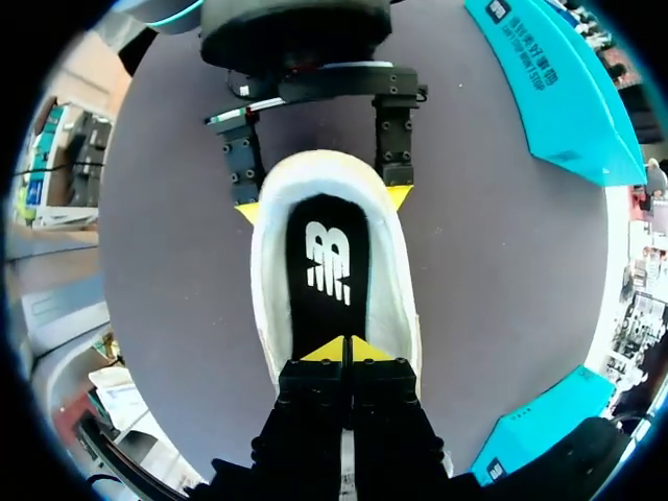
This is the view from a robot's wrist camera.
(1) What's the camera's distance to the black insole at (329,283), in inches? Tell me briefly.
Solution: 6.0 inches, roughly.
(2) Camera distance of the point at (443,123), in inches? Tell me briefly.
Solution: Estimated at 7.2 inches.
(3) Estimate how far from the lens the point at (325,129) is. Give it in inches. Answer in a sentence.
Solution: Its depth is about 7.1 inches.
